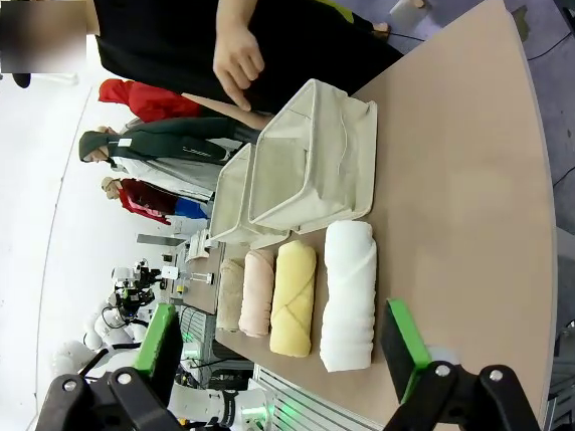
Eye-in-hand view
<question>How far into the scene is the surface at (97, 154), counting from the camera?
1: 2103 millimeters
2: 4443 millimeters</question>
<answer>1</answer>
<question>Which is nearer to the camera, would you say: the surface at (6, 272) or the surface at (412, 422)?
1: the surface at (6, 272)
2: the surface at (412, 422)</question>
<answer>2</answer>
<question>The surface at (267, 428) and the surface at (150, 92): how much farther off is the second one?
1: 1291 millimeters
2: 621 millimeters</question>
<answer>1</answer>
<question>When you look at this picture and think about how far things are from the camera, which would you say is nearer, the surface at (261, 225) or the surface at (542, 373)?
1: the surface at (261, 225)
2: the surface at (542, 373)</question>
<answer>2</answer>
